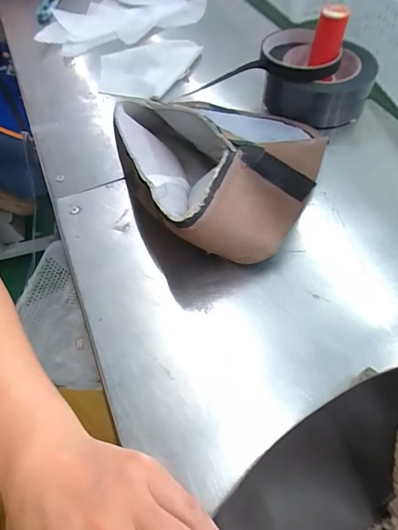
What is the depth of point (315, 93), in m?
0.388
